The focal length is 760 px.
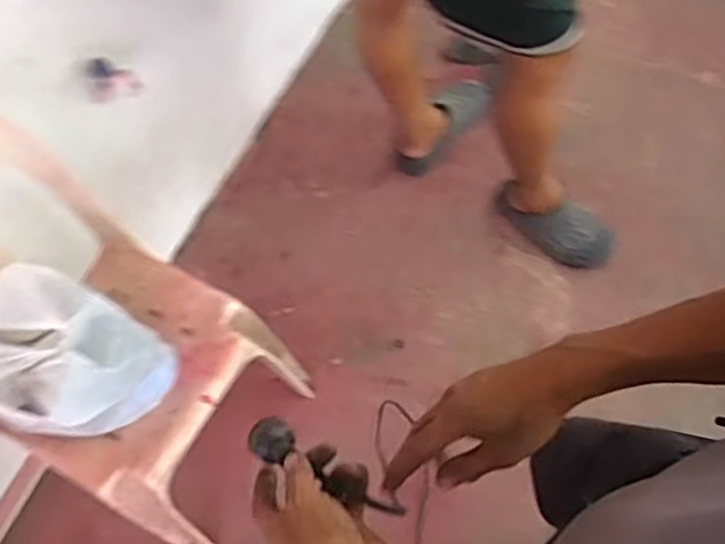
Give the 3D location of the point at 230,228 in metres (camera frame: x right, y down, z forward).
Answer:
(-0.304, -0.098, 1.765)

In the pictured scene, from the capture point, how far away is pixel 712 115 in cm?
190.2

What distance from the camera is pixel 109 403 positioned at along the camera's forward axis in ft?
3.614

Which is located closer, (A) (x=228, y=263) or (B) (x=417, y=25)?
(B) (x=417, y=25)

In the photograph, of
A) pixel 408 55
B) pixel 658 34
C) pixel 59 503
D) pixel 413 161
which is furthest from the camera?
pixel 658 34

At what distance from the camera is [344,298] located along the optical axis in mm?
1704

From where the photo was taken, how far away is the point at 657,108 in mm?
1897

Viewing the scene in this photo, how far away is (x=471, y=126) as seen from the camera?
6.080 feet

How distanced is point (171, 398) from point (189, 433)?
63mm

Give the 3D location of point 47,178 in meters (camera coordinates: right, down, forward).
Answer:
(-0.483, -0.143, 1.188)

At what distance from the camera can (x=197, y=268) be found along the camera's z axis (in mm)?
1743

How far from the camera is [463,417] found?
597 mm

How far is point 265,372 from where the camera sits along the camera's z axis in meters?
1.583

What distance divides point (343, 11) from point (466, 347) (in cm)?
93.8

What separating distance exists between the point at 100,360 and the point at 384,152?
0.937 metres

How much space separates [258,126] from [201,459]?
83.0 centimetres

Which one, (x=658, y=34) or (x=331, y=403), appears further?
(x=658, y=34)

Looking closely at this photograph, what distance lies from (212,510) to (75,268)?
1.706 ft

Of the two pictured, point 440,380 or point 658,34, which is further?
point 658,34

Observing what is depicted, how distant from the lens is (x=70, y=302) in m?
1.108

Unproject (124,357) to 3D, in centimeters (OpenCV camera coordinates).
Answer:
(-34.4, 12.4, 111.0)

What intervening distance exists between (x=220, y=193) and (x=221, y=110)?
0.188 m

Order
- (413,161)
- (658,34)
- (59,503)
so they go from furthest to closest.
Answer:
1. (658,34)
2. (413,161)
3. (59,503)
